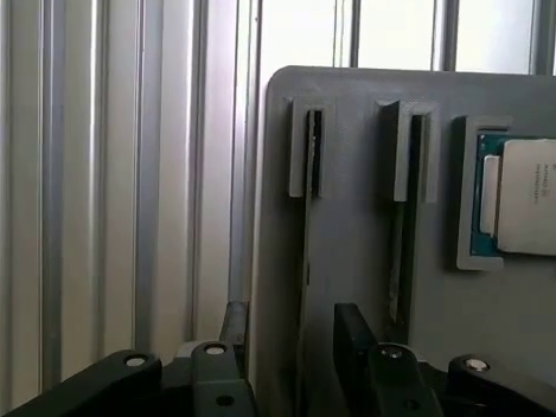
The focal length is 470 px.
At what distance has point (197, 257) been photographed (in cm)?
19.4

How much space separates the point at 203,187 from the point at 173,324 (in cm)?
5.9

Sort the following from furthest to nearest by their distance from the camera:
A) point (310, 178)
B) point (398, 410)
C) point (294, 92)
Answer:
point (294, 92) → point (310, 178) → point (398, 410)

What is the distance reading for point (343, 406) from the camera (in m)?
0.19

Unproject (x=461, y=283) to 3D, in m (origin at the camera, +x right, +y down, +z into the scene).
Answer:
(0.073, 0.030, 0.190)

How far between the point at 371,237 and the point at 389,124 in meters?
0.04

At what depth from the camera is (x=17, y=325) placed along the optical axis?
0.19 m

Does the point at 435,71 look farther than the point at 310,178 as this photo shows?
Yes

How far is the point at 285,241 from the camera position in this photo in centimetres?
18.9

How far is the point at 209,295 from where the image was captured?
0.640 feet

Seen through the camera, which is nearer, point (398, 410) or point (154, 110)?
point (398, 410)

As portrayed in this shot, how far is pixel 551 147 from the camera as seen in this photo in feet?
0.56

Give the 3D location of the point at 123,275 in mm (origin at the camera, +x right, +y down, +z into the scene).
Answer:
(-65, 28, 193)

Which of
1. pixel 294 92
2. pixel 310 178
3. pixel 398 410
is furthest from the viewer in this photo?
pixel 294 92

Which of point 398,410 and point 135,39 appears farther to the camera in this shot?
point 135,39

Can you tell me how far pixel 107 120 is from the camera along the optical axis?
0.19m

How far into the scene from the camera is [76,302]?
0.19 metres

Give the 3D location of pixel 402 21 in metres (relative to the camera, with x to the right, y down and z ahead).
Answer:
(0.050, -0.075, 0.187)

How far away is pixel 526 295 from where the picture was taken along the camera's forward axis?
0.19m

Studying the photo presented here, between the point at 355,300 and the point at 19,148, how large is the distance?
15.2cm

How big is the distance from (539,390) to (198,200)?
13.4cm

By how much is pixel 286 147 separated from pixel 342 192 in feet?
0.09

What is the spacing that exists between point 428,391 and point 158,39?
0.16 metres
